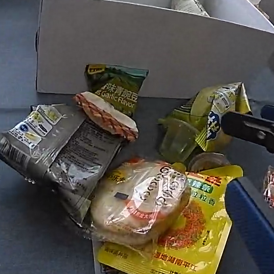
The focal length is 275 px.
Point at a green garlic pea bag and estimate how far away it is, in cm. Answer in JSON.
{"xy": [117, 88], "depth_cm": 28.4}
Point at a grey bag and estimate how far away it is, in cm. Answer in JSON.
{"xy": [61, 153], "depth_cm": 21.2}
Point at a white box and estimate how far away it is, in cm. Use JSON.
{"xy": [146, 50], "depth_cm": 28.1}
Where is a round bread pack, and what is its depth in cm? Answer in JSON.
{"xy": [142, 202], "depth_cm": 19.0}
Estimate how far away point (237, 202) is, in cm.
9.4
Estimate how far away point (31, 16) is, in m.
0.412
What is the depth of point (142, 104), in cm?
32.4
